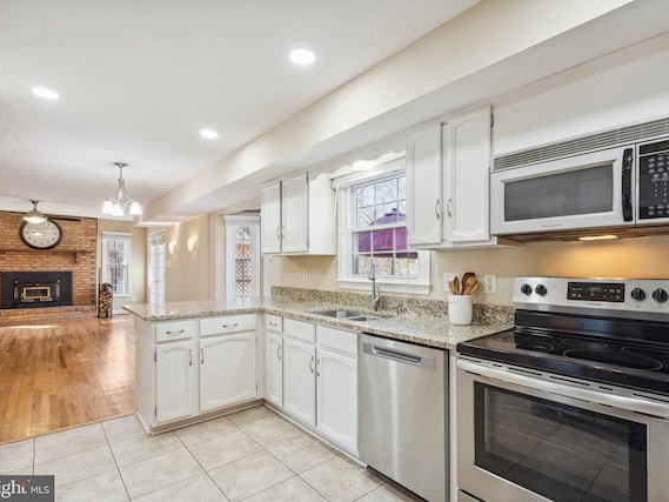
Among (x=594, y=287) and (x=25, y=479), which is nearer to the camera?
(x=594, y=287)

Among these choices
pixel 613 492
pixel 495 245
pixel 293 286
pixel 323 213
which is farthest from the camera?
pixel 293 286

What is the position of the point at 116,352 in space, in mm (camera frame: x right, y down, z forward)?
(-3106, 1448, 5660)

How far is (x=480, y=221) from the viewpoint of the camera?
2.03 metres

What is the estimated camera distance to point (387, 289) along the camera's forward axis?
9.91 ft

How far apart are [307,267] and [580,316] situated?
260 cm

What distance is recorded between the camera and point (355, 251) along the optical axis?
3.50 m

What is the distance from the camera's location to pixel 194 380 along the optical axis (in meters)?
3.04

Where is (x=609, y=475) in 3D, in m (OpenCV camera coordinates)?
(0.95, 0.77, 1.30)

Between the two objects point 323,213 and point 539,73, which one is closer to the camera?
point 539,73

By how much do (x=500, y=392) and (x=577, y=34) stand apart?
57.5 inches

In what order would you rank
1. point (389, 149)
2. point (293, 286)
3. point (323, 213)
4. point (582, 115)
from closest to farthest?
1. point (582, 115)
2. point (389, 149)
3. point (323, 213)
4. point (293, 286)

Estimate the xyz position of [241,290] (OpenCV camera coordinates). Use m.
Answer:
(-1.45, 0.63, 6.13)

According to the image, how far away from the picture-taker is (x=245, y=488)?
2.19 m

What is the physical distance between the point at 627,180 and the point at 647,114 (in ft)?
0.88

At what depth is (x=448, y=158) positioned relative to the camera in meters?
2.18

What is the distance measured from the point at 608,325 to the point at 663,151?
0.79 metres

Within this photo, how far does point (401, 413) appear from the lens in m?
2.05

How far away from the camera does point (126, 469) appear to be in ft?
7.93

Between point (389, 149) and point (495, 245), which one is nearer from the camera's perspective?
point (495, 245)

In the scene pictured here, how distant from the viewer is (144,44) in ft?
6.95

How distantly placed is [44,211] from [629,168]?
10448 millimetres

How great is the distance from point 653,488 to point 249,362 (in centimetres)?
274
